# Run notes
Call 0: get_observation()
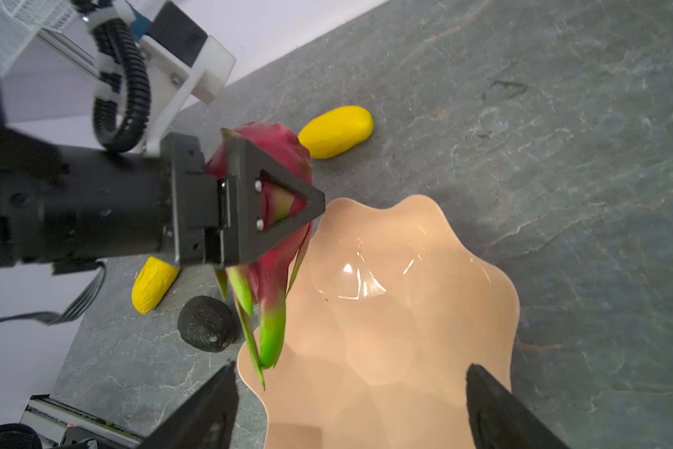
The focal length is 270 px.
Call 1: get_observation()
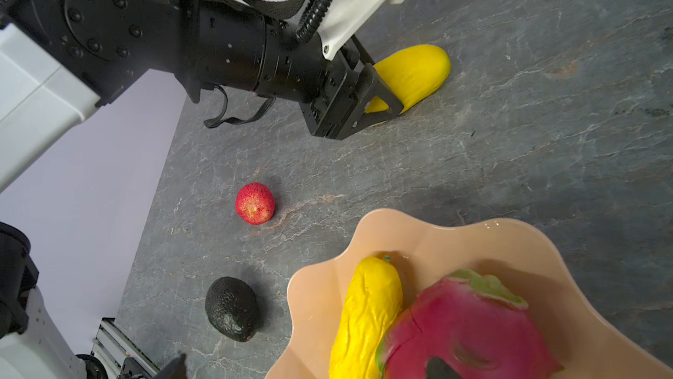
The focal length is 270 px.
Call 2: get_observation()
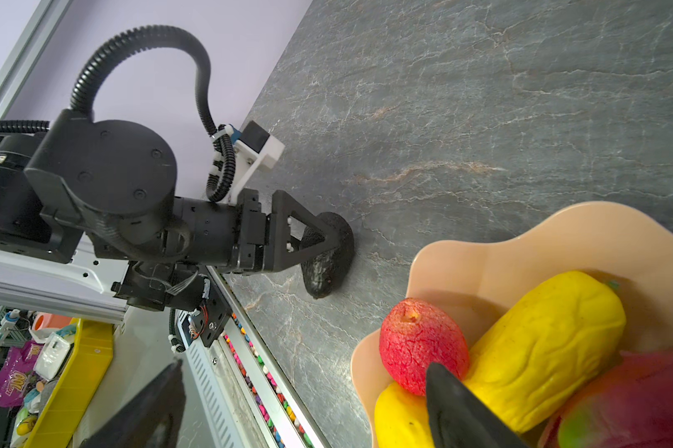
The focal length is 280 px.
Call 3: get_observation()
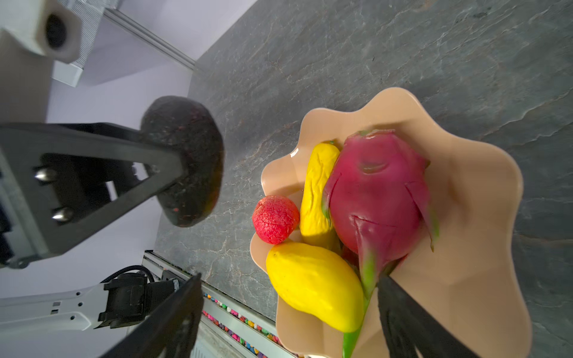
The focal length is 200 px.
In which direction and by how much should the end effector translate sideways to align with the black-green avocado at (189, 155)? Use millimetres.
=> 67 millimetres left
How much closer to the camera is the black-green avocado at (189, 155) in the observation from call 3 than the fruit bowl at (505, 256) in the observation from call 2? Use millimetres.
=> 60 millimetres
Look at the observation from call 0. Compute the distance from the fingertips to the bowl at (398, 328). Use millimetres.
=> 184 millimetres
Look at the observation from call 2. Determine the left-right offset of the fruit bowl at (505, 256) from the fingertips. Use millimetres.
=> 144 millimetres right
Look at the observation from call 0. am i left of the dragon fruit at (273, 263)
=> no
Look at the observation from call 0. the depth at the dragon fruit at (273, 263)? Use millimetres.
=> 194 millimetres
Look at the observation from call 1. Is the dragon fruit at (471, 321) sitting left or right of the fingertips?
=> right
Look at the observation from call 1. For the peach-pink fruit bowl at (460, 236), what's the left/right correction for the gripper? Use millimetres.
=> 112 millimetres right
